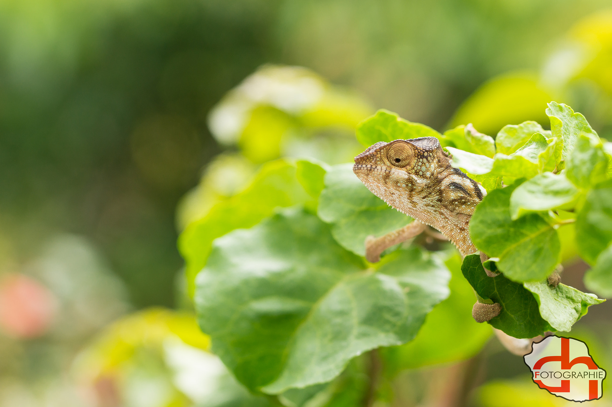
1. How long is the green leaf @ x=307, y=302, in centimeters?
It measures roughly 7 centimeters.
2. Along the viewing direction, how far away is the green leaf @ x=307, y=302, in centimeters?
Roughly 19 centimeters from the viewpoint.
